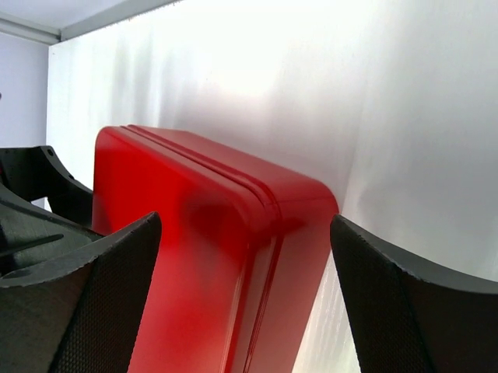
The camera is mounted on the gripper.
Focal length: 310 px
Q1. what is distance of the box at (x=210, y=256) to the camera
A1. 0.14 meters

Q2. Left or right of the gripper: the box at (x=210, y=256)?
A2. Left

